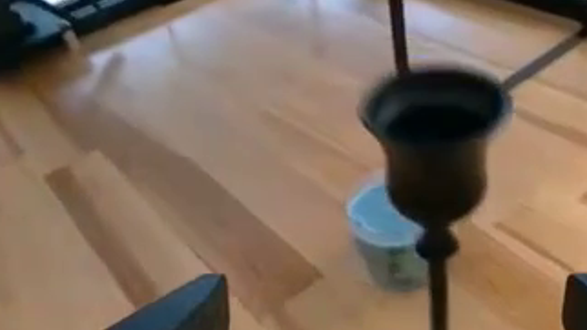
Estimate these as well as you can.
From the camera's viewpoint, the closer of pixel [121, 92] and pixel [465, 310] is pixel [465, 310].
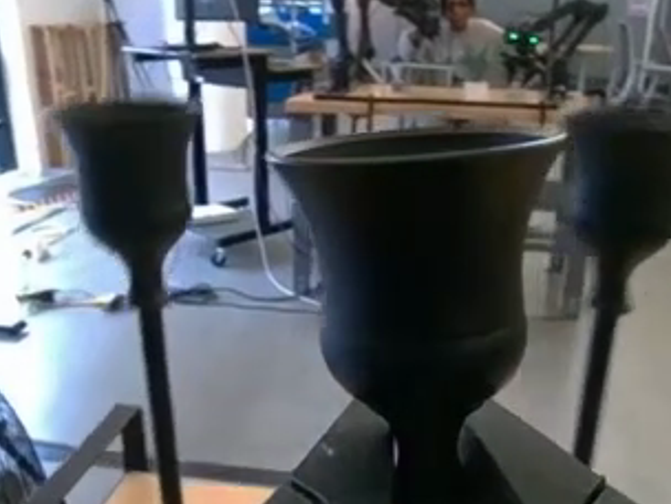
From the camera's viewpoint, the closer of pixel [43, 354] and pixel [279, 467] is pixel [279, 467].
